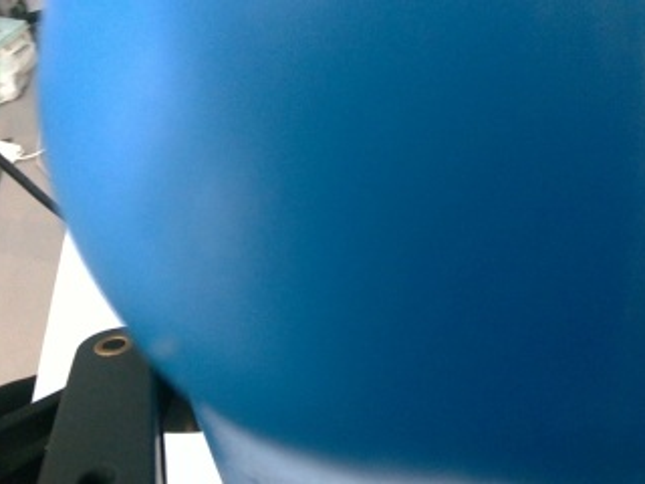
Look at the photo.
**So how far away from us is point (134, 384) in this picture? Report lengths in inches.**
2.8

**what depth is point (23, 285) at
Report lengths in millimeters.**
1177

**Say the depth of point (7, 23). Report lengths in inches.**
72.5

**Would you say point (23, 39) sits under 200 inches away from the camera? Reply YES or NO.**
YES

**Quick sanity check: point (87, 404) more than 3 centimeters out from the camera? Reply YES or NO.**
YES

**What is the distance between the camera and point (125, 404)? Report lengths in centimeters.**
6.7

